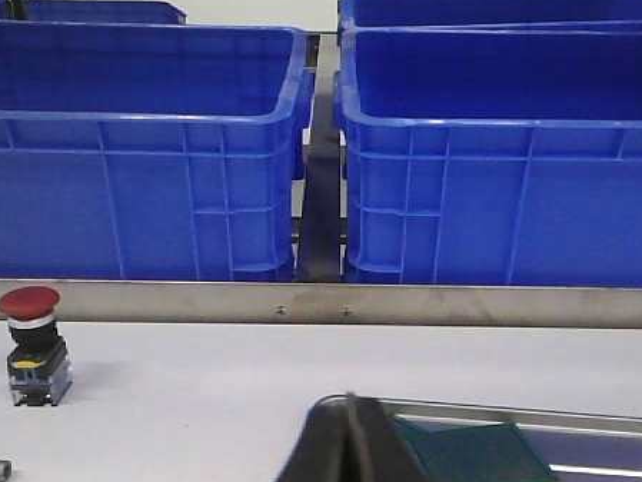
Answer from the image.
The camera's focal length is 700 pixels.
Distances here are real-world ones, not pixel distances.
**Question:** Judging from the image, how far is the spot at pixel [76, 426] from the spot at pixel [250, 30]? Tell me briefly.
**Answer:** About 0.501 m apart.

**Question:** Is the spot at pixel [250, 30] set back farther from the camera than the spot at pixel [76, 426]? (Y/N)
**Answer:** Y.

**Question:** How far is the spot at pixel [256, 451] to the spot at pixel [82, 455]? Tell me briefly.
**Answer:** Roughly 0.107 m in a straight line.

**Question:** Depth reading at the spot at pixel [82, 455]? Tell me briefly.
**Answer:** Roughly 0.437 m from the viewpoint.

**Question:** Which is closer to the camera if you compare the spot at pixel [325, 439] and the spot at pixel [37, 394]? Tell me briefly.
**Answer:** I'd say the spot at pixel [325, 439].

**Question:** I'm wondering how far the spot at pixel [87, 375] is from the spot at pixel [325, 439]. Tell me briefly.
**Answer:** 0.469 m or so.

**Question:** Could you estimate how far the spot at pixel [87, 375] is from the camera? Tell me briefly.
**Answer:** The camera is 0.526 m from the spot at pixel [87, 375].

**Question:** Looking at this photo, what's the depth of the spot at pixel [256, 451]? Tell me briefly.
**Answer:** Approximately 0.441 m.

